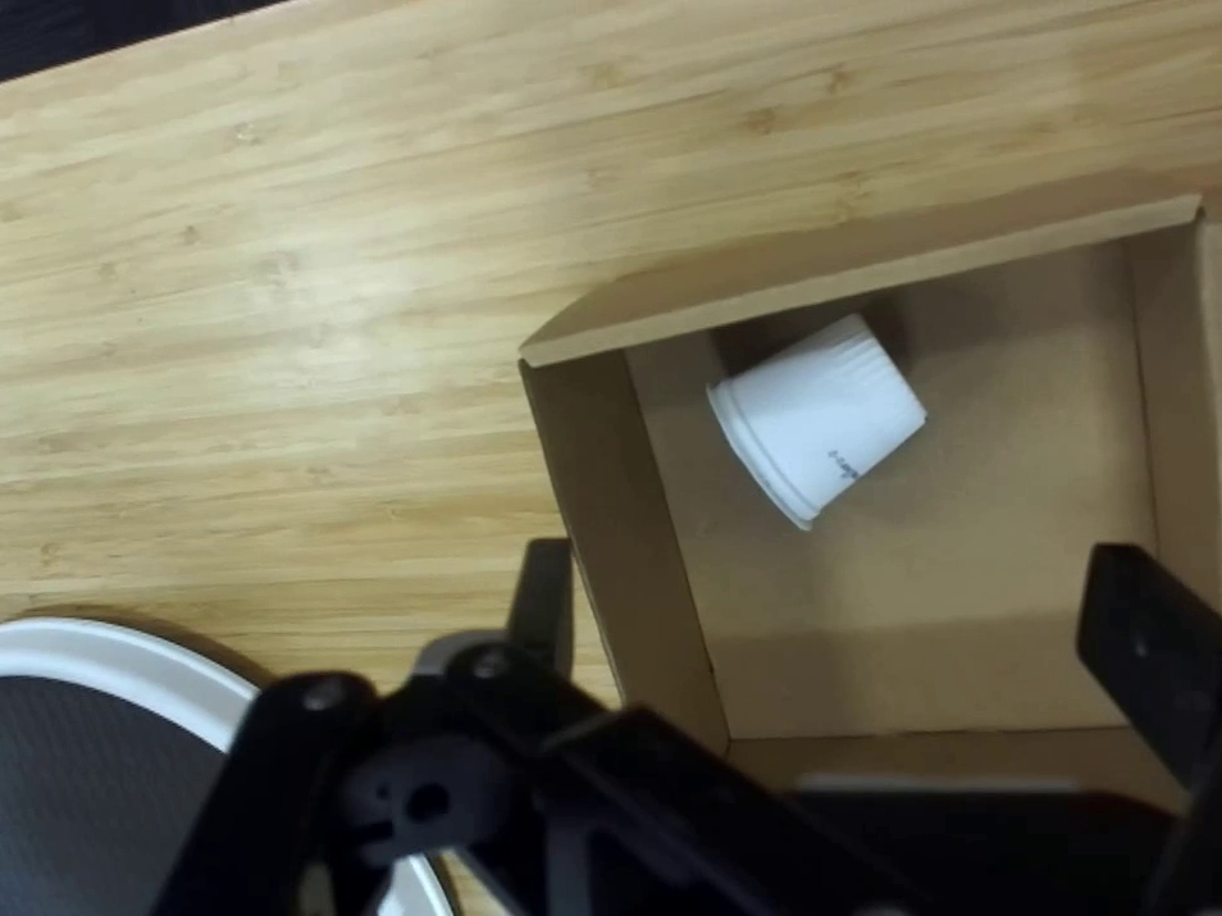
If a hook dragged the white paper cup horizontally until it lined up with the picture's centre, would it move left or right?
Left.
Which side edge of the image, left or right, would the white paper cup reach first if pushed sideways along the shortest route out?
Right.
